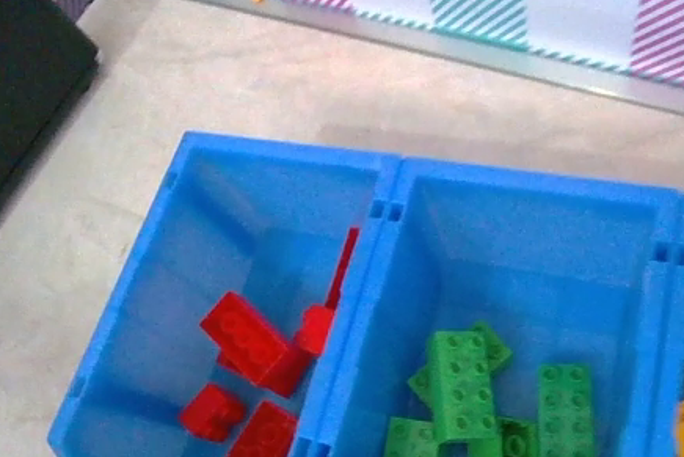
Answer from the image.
Query: Which side of the green lego at <567, 383> would I tap, left or right as seen in the image, to move it farther from the green brick at <458, 360>? Return JSON.
Result: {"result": "left"}
Query: Where, right or left, would the green lego at <567, 383> be in a top-bottom flipped copy of the picture? Return JSON.
Result: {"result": "right"}
